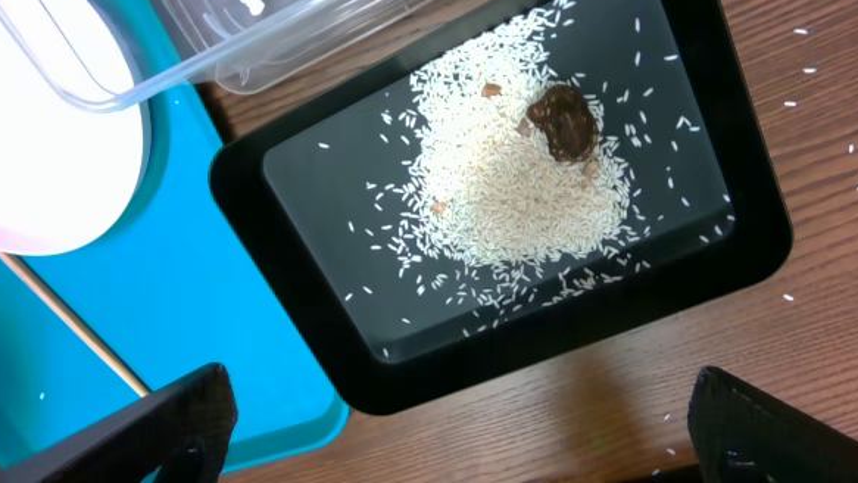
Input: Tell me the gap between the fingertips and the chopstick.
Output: 379 millimeters
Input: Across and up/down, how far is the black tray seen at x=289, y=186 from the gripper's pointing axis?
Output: left 107 millimeters, down 35 millimeters
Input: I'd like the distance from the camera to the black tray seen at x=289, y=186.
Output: 296 millimeters
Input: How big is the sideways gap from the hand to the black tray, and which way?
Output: left 107 millimeters
